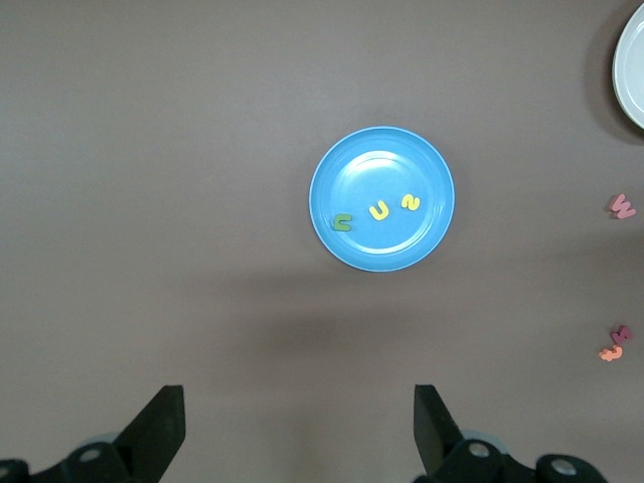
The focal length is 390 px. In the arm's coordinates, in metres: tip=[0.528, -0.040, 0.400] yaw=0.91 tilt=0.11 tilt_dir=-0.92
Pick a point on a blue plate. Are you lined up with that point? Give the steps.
Blue plate: at (380, 195)
Spot straight below the gripper: (325, 238)
Error right in the image ≈ 0.078 m
Error up in the image ≈ 0.056 m
Image right, in the arm's axes = (cos(yaw), sin(yaw)) = (cos(0.91), sin(0.91)) = (0.614, 0.790)
Image up, in the arm's axes = (-sin(yaw), cos(yaw)) = (-0.790, 0.614)
Move = error right × image right + error up × image up = 0.078 × (0.614, 0.790) + 0.056 × (-0.790, 0.614) = (0.004, 0.096) m
Target = tip + move = (0.528, -0.040) + (0.004, 0.096) = (0.532, 0.056) m
Length of the move = √(0.004² + 0.096²) = 0.096 m
Lined up (within 0.02 m)? 0.096 ≥ 0.02, so no
